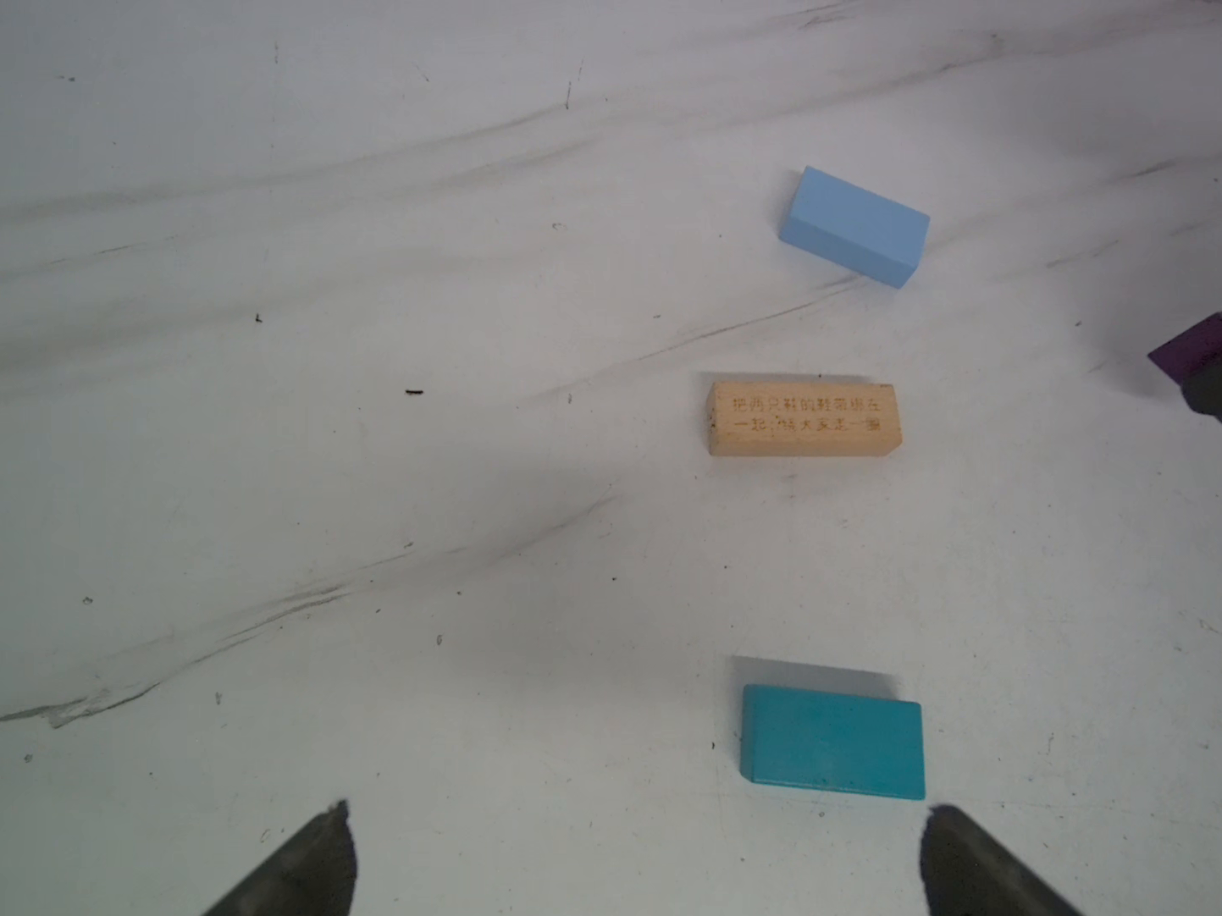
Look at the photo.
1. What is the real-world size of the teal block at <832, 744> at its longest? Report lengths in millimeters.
62 mm
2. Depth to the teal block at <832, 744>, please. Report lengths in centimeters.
19.0 cm
